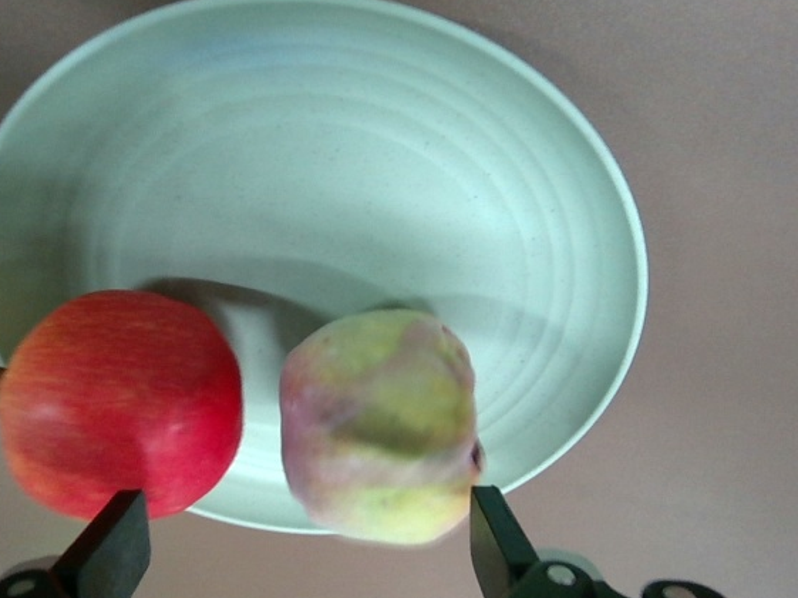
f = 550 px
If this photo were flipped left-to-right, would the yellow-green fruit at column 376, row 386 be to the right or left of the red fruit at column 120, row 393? left
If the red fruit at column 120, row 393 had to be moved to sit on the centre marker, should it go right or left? right
